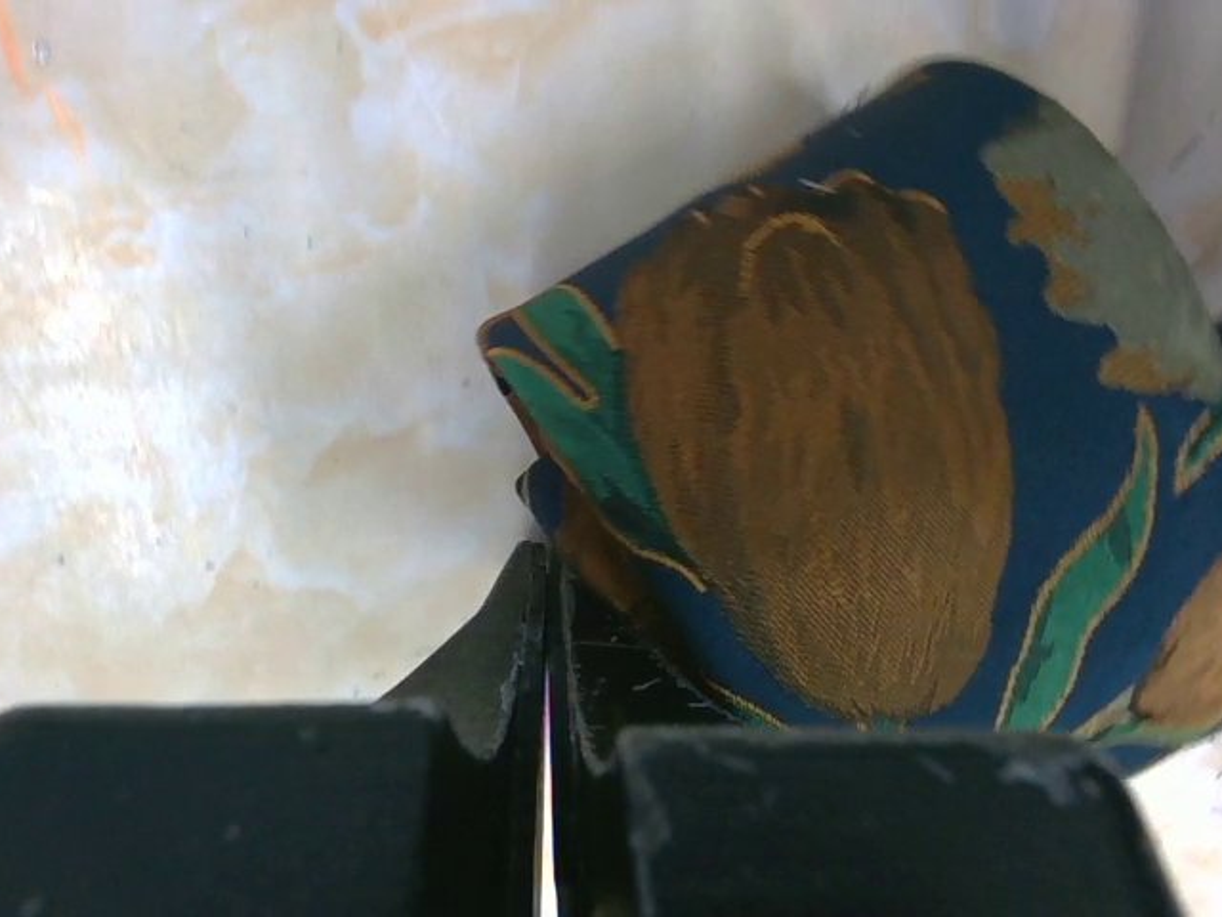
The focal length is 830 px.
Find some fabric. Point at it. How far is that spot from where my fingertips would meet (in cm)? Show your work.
Where the fingertips would meet: at (547, 566), depth ~ 14.9 cm
Fabric: at (890, 476), depth ~ 8.5 cm
Forward = object depth - fingertip depth = 8.5 - 14.9 = -6.4 cm
Right of the fingertips ~ 3.5 cm
Down from the fingertips ~ -1.7 cm
Straight-line distance = sqrt(forward**2 + right**2 + down**2) = sqrt((-6.4)**2 + 3.5**2 + (-1.7)**2) = 7.5 cm
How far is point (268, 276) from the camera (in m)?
0.13
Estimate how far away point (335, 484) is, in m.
0.14
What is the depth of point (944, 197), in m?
0.09
